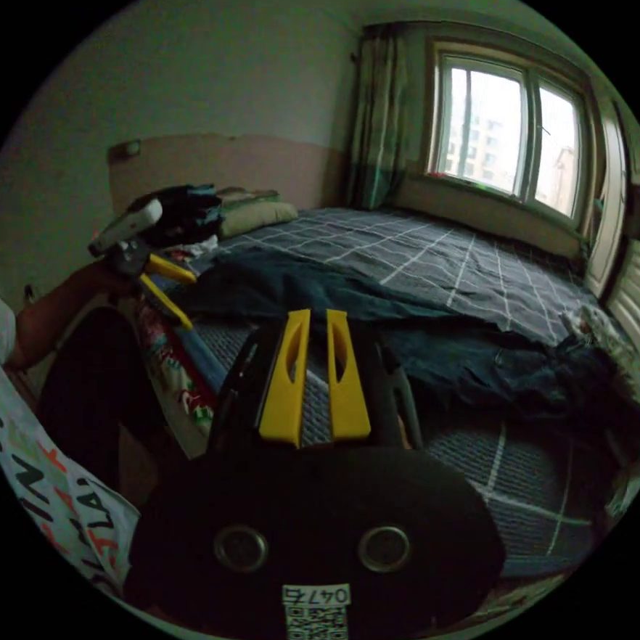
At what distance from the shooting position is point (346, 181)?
2.642 meters

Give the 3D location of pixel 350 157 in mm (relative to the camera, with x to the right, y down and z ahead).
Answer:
(436, -2381, 2403)

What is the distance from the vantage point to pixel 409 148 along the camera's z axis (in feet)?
7.162

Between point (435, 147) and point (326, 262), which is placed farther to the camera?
point (435, 147)

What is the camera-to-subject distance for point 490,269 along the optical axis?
120.0 centimetres

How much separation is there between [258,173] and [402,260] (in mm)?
1840

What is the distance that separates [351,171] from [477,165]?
6.519 ft

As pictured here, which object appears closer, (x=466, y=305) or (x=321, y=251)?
(x=466, y=305)

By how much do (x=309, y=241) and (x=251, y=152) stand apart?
4.694ft

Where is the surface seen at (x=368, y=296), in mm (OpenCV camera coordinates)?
(188, -90, 765)

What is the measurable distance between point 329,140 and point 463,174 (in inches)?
81.71

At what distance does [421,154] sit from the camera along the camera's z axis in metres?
2.139

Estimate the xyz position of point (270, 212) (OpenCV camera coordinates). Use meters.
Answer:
(-0.423, -0.901, 1.548)

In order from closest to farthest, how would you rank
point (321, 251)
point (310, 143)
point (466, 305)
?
point (466, 305) < point (321, 251) < point (310, 143)

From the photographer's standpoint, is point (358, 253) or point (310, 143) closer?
point (358, 253)

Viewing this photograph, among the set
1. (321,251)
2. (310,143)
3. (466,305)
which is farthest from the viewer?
(310,143)

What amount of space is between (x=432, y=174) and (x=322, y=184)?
1.657 m

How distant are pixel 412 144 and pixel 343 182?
1227mm

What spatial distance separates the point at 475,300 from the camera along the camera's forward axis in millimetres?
832

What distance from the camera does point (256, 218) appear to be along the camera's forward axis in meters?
1.466

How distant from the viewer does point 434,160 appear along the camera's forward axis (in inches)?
86.85

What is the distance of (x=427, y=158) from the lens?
213.6 centimetres

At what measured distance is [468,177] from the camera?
212.6cm
